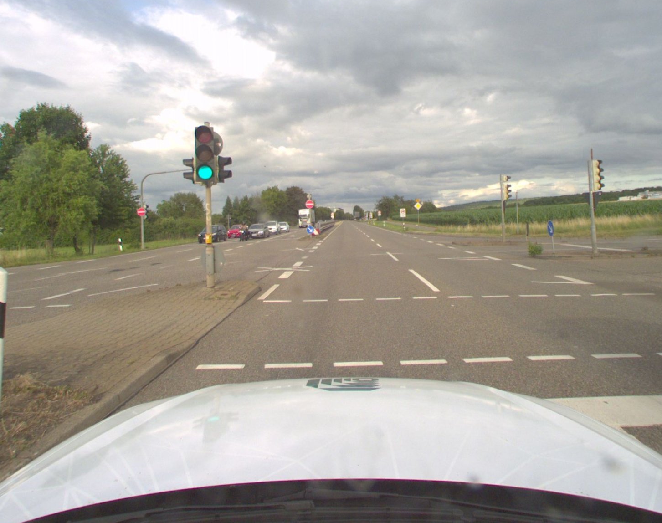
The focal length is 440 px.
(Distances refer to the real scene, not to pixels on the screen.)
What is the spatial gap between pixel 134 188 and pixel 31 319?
34064 mm

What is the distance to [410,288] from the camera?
9573 millimetres

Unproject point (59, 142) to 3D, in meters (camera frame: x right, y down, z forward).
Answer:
(-21.16, -9.14, 33.88)

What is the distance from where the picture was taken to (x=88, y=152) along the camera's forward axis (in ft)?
120

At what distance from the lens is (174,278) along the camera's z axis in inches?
507

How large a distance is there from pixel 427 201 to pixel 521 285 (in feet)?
114

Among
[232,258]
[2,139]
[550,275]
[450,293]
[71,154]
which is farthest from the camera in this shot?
[2,139]

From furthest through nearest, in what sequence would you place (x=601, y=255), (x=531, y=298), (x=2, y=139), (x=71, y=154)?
(x=2, y=139)
(x=71, y=154)
(x=601, y=255)
(x=531, y=298)

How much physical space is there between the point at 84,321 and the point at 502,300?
7.04m

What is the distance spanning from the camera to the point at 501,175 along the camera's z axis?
23.8 meters

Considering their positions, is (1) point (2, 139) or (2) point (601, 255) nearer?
(2) point (601, 255)

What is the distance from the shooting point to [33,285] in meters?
13.6

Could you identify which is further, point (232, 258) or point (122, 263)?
point (122, 263)

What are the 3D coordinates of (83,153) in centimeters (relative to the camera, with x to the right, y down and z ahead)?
(-1764, -762, 3107)

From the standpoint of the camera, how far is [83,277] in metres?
15.2

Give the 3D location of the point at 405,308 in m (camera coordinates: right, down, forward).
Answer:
(1.25, 0.75, 7.52)

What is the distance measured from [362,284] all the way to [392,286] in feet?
2.26

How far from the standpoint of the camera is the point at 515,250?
65.1 feet

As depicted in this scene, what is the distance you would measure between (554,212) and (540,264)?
36.7 m

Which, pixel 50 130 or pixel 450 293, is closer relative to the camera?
pixel 450 293

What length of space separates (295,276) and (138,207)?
26.0 meters

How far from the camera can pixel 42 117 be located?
34.0m

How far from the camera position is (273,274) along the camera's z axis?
42.0ft
